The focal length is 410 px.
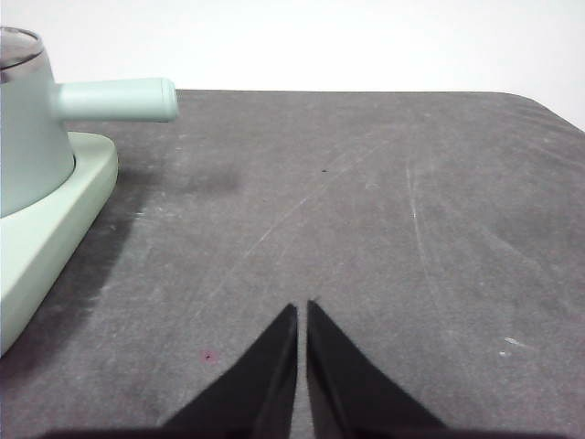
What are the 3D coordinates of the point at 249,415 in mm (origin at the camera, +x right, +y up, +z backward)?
(-8, -33, -69)

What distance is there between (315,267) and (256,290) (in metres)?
0.052

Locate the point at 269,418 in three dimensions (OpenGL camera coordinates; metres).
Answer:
(-0.006, -0.037, -0.076)

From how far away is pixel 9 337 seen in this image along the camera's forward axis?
21.9cm

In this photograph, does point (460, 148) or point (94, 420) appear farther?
point (460, 148)

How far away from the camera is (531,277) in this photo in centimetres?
32.3

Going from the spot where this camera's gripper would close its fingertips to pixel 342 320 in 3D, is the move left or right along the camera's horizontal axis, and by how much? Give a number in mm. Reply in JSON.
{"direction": "right", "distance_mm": 28}

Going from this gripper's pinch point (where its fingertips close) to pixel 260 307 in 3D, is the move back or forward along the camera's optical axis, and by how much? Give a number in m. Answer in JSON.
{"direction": "forward", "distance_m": 0.162}

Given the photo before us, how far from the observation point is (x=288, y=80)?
69.0 centimetres

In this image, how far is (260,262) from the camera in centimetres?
32.6

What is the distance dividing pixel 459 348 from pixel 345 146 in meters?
0.314

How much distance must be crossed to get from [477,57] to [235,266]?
0.577 metres

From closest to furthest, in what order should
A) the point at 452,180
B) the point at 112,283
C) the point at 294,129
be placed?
the point at 112,283, the point at 452,180, the point at 294,129

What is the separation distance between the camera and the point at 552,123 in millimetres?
621

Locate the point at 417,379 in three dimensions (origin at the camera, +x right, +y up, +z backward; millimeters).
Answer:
(69, -95, -243)

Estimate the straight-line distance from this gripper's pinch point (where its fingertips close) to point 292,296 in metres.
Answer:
0.175

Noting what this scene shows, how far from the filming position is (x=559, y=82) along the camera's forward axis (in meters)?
0.705

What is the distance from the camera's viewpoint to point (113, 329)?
265 millimetres

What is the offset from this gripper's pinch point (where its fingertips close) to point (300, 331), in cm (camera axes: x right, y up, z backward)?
(-0.1, -4.4, -14.6)

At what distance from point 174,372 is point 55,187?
0.161 metres

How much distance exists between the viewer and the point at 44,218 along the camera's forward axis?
0.882ft

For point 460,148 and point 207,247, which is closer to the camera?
point 207,247

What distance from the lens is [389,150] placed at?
0.515 m

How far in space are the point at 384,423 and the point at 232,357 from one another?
0.652 ft

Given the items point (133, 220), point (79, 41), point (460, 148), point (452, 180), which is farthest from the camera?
point (79, 41)

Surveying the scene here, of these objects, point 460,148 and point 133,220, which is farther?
point 460,148

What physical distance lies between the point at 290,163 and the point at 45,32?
0.469m
